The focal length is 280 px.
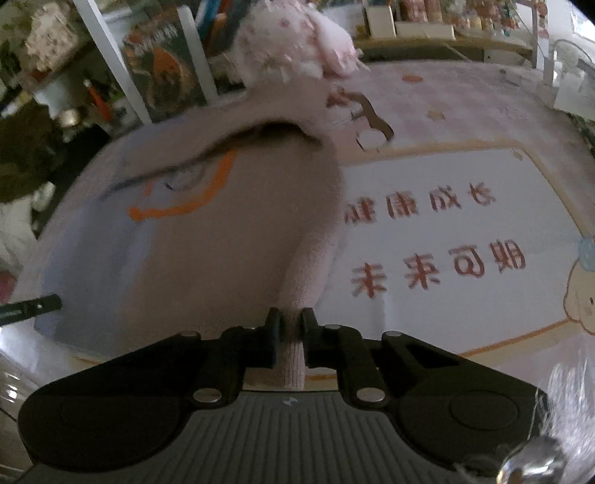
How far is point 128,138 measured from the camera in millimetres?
550

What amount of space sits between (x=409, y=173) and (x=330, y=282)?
12.7 cm

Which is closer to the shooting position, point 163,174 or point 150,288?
point 150,288

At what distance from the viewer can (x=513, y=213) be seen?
0.171 meters

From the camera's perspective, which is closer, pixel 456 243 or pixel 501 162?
pixel 456 243

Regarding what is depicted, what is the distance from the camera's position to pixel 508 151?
0.690 feet

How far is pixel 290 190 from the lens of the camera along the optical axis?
0.238 metres

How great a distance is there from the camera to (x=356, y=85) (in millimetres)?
369

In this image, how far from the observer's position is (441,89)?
31.2 cm

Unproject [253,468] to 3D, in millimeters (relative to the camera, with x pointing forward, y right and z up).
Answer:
(36, -6, -37)

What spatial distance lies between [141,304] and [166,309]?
32 millimetres

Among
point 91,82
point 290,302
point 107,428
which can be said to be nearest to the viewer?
point 107,428

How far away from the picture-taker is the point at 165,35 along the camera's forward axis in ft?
1.247

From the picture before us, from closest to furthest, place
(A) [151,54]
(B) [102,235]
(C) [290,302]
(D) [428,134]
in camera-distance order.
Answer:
(C) [290,302], (D) [428,134], (B) [102,235], (A) [151,54]

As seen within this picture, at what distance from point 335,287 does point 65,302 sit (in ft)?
1.042

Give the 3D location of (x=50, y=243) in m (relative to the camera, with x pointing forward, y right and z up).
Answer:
(0.376, -0.445, 0.009)

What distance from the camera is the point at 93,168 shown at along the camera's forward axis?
1.715 ft

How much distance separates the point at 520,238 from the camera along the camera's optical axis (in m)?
0.157

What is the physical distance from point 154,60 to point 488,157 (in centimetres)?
59.4

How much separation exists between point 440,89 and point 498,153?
0.169m

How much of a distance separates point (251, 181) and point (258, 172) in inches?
0.49

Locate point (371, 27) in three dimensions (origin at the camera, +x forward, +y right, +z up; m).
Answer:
(0.401, 0.163, 0.436)

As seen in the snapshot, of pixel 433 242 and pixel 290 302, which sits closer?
pixel 290 302
